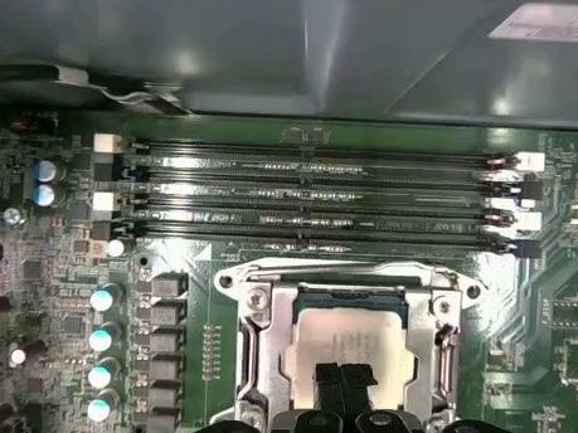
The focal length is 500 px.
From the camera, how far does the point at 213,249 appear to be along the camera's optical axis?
192 mm

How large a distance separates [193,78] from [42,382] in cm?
13.3

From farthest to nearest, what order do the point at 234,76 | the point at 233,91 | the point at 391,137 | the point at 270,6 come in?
the point at 391,137, the point at 233,91, the point at 234,76, the point at 270,6

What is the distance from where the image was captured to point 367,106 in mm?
162

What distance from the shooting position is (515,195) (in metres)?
0.174

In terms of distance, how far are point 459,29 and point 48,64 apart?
11.1 centimetres

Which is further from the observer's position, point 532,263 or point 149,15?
point 532,263

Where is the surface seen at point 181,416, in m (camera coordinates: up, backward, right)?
(-0.077, -0.198, -0.041)

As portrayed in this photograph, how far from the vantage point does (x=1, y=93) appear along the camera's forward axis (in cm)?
16.2

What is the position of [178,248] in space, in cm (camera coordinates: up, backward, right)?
(-1.2, -19.3, -4.2)

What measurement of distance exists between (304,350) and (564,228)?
0.360 ft

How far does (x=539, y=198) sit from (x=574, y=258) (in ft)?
0.121

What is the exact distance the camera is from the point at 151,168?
0.188 m

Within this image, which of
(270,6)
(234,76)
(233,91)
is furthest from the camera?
(233,91)

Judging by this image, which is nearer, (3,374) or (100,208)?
(100,208)

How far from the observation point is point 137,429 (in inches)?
7.83

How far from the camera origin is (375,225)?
0.188 metres

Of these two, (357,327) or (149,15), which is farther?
(357,327)

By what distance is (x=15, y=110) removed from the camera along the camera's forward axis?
0.182 m

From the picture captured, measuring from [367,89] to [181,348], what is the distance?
0.121 meters

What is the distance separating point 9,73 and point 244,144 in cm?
8.0

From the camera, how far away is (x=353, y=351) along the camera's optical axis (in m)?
0.185

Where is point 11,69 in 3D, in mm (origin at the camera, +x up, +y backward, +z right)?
(39, -134, -74)
